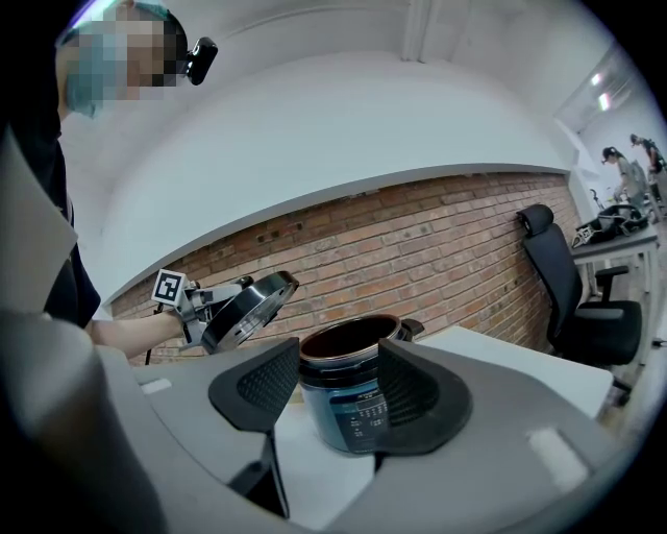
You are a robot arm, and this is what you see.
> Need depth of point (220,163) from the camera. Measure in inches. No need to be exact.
25in
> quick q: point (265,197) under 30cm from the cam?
nope
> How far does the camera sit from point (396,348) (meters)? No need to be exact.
0.09m
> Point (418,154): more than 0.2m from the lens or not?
yep
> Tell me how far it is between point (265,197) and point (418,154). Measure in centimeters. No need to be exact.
67cm
